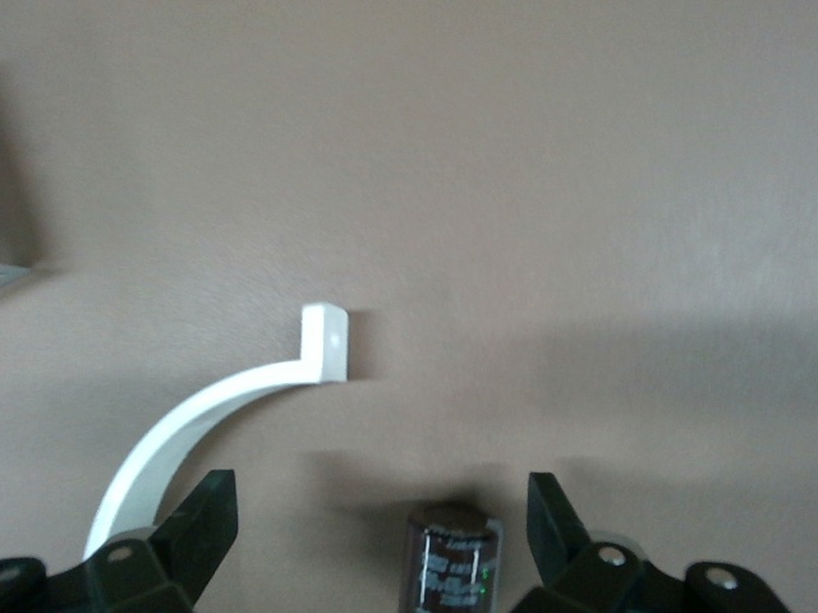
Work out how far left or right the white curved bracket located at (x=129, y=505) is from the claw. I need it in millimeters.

It's 88 millimeters left.

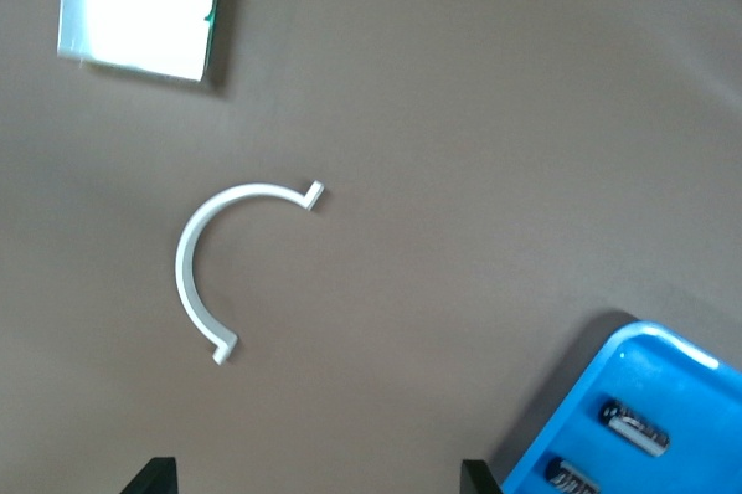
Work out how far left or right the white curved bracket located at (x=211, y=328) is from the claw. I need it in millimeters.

It's 125 millimeters left.

